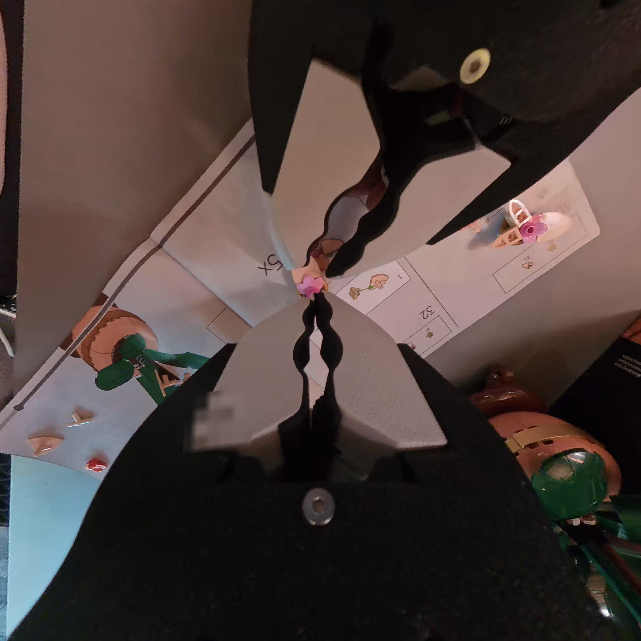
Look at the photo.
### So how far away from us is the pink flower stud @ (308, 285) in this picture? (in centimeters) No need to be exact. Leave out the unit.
16

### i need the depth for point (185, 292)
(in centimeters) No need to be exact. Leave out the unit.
17

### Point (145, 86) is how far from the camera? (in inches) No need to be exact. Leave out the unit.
5

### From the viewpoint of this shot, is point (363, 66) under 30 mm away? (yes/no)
no

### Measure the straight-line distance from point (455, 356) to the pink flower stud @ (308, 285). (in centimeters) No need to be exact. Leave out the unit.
12

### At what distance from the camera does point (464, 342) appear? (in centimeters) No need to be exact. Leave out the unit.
19

